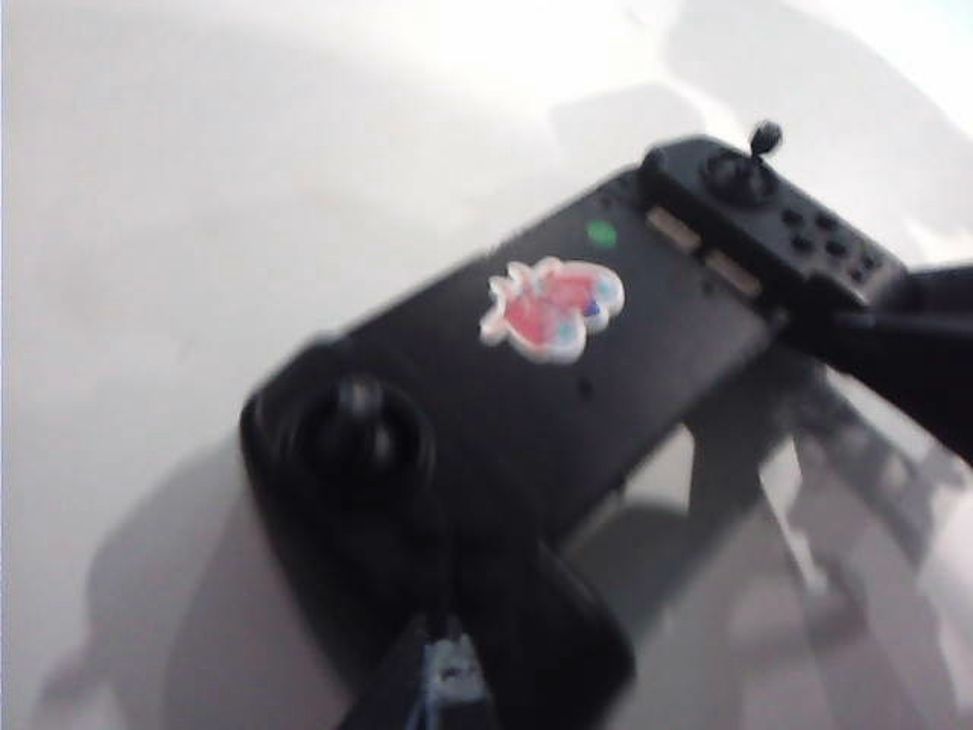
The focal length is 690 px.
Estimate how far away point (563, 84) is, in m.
0.313
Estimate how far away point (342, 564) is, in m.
0.143
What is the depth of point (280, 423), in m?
0.152
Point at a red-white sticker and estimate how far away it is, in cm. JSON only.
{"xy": [555, 304], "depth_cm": 20.7}
